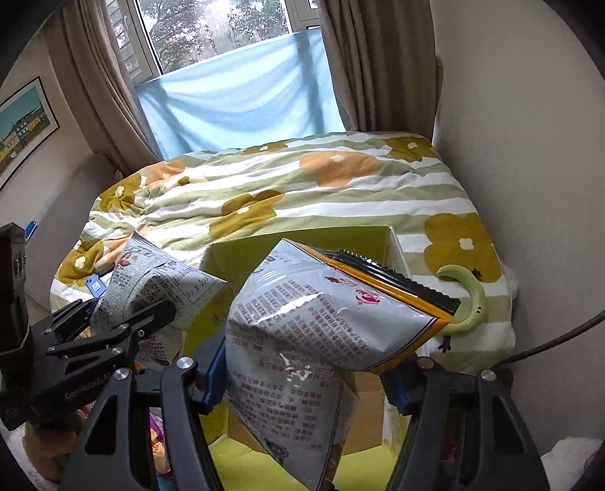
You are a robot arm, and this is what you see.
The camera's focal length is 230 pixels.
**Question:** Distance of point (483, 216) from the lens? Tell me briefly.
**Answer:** Approximately 67.8 cm.

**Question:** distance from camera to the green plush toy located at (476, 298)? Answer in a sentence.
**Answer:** The green plush toy located at (476, 298) sits about 42.3 cm away.

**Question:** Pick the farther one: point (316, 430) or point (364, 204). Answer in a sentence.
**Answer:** That would be point (364, 204).

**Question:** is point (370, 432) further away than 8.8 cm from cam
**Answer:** Yep.

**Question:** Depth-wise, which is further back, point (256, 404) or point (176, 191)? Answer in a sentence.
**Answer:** It's point (176, 191).

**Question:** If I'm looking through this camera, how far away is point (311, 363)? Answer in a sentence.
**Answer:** It's 7.6 cm away.

